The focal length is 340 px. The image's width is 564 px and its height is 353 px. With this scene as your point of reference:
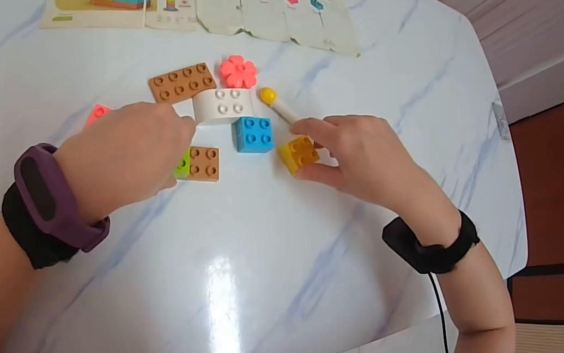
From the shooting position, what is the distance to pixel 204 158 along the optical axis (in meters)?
0.31

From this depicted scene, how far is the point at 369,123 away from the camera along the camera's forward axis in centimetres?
28.0

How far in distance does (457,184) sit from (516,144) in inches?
51.13

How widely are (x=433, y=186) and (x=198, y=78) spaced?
24.9 cm

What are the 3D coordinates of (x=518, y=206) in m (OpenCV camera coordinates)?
(0.530, 0.053, 0.601)

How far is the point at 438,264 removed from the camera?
29.2cm

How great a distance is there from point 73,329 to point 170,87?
25.1 centimetres

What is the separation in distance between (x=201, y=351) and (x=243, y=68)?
0.945 feet

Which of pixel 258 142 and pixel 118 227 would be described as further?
pixel 258 142

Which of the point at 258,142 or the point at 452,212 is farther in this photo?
the point at 258,142

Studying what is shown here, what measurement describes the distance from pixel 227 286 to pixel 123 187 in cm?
15.9

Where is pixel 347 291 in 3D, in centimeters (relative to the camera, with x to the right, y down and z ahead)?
(7.9, 12.7, 36.2)

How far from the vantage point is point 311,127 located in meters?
0.31

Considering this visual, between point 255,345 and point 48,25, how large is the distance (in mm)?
407

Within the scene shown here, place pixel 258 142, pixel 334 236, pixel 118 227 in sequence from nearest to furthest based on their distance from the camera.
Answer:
pixel 118 227 < pixel 258 142 < pixel 334 236

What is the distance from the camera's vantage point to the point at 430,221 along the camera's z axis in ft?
0.90

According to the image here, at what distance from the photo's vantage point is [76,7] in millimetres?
291

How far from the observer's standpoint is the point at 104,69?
0.29 meters

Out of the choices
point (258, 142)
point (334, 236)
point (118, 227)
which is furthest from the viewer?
point (334, 236)

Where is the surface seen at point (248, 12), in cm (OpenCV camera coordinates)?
(-3.3, -20.6, 38.6)

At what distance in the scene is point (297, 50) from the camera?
403 mm

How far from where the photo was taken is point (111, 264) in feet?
0.86

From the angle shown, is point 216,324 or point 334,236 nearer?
point 216,324
